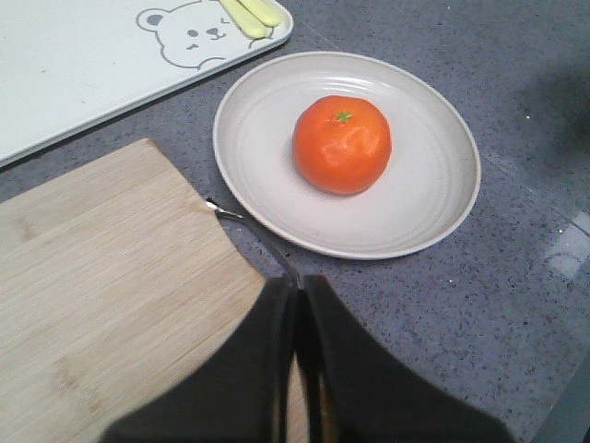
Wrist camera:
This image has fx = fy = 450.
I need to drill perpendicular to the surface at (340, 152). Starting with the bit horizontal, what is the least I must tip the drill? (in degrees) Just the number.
45
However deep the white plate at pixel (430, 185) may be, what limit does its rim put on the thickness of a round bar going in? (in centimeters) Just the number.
18.9
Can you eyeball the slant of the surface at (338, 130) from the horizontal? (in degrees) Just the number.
24
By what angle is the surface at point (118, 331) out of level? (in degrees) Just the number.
2
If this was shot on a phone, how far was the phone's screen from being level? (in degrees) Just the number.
33
